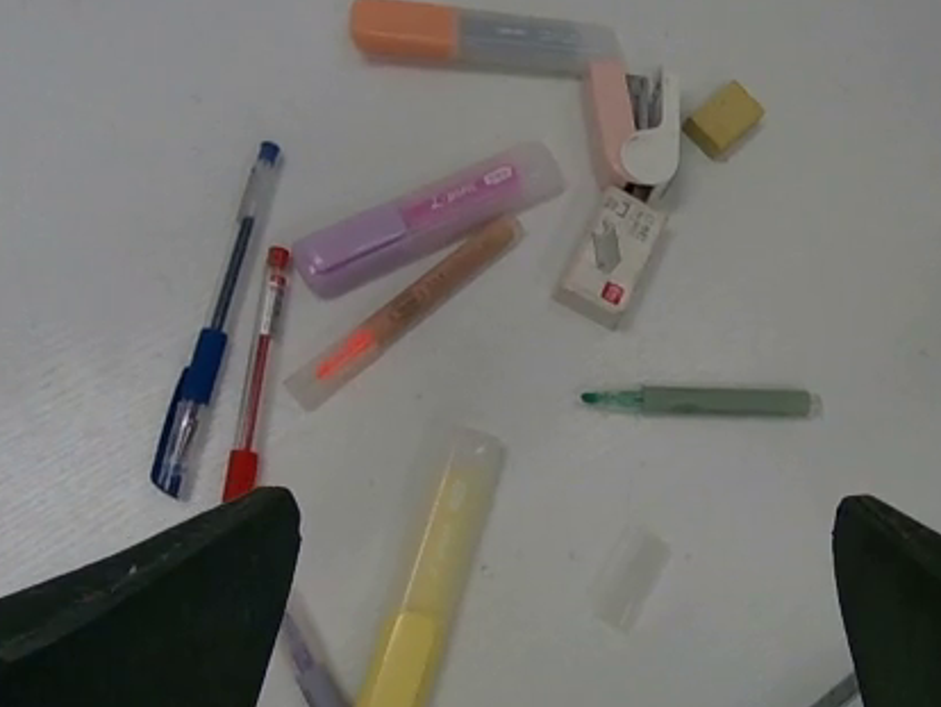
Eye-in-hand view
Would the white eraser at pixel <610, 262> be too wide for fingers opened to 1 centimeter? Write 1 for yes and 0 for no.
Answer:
1
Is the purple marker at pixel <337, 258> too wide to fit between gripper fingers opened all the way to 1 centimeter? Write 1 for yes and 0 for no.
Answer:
1
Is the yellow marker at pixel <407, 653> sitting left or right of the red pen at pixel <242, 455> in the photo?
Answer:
right
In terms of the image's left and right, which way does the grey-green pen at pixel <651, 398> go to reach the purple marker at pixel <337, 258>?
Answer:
left
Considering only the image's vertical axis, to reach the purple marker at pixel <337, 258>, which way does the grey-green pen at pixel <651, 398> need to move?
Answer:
up
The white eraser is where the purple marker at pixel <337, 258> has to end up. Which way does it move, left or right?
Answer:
right
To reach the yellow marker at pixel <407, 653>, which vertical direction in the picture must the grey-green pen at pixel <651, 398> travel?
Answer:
down
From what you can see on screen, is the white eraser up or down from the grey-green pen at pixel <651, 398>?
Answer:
up
